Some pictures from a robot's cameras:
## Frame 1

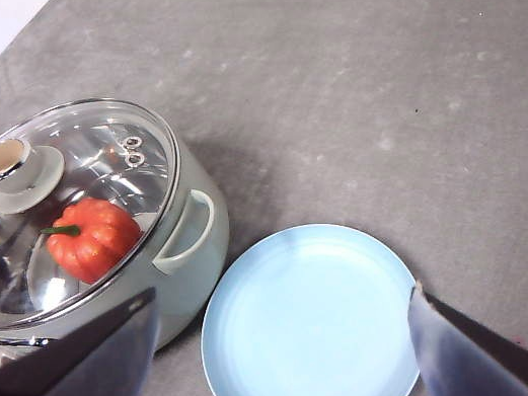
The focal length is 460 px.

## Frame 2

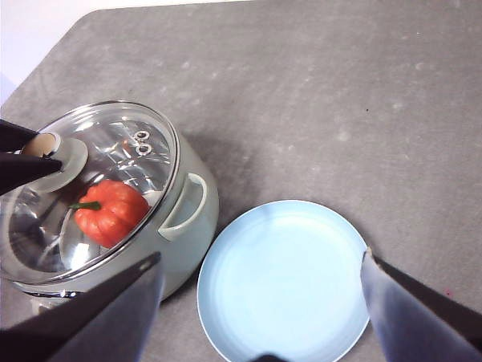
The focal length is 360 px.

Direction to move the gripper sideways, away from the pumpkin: right.
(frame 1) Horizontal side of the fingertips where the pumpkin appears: left
